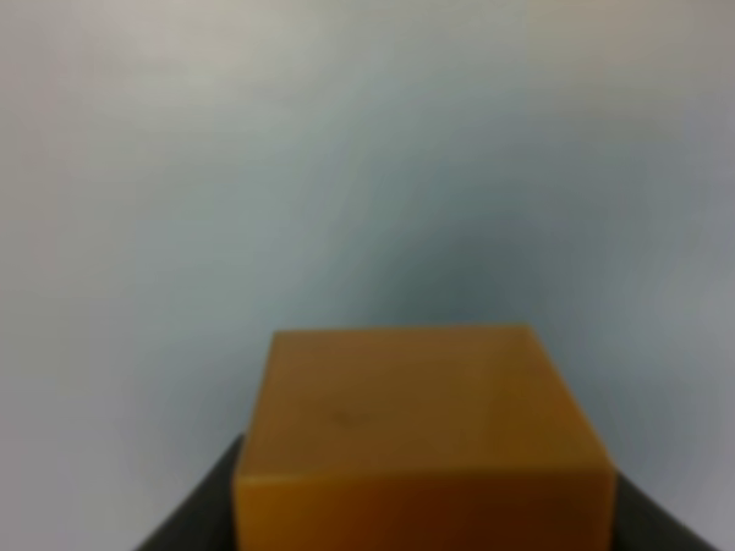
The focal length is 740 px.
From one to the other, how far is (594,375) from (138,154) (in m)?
0.157

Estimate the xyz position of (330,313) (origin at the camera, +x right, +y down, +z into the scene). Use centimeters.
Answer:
(-1.2, 1.2, 23.4)

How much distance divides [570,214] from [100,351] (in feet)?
0.495

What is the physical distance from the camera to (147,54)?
0.212 metres

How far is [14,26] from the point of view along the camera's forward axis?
208 millimetres

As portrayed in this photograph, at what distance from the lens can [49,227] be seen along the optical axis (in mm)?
225

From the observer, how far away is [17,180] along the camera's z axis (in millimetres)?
220

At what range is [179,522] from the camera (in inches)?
4.53

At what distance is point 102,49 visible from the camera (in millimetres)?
211

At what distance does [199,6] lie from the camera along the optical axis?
21.1 centimetres

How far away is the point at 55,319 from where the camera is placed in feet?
0.756

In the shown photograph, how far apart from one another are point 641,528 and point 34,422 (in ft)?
0.626

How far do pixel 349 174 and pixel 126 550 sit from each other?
0.142 meters

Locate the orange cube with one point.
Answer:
(422, 445)

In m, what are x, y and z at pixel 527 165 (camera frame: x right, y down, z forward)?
(0.048, -0.033, 0.225)
